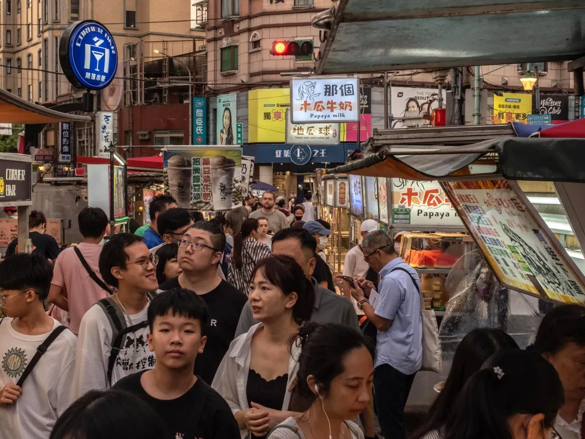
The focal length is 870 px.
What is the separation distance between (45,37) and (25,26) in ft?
16.1

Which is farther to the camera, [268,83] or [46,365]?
[268,83]

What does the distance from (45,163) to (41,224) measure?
34097 mm

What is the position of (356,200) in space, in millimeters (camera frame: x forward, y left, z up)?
(14583, -1067, 315)

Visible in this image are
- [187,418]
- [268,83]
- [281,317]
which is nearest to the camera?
[187,418]

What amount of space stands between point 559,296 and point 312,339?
94.9 inches

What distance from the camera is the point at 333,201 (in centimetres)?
1894

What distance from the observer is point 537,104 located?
1294 inches

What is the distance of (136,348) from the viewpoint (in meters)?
4.92

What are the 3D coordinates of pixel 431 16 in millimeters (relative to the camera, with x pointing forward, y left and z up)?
(3502, -553, 808)

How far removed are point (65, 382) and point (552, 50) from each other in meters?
3.33

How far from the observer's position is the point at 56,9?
6147 centimetres

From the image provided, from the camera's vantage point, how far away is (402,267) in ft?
25.1

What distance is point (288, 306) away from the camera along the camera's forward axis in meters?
4.78

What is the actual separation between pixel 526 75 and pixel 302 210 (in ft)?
43.4

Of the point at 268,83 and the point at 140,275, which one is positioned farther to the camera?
the point at 268,83

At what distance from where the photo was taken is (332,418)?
349 cm

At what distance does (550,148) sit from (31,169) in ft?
34.1

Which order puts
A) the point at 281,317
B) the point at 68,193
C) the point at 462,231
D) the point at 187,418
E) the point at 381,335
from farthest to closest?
the point at 68,193
the point at 462,231
the point at 381,335
the point at 281,317
the point at 187,418

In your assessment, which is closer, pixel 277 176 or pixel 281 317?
pixel 281 317

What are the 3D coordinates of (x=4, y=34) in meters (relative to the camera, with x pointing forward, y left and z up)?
(75.01, 25.14, 16.14)

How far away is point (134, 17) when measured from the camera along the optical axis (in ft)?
208

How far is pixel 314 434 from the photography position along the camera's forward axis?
11.3 feet
